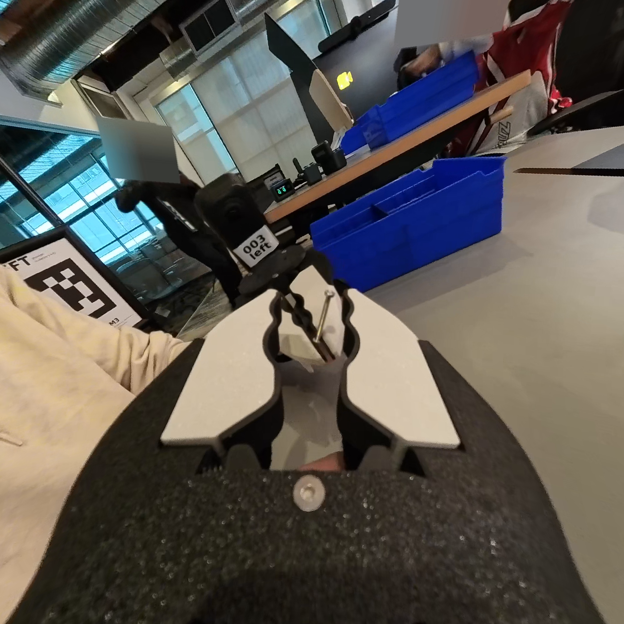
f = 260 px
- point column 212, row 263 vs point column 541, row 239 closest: Point column 541, row 239
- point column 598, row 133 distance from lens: 519 mm
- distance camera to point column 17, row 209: 3364 mm
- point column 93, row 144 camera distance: 3702 mm
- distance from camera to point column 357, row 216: 559 mm
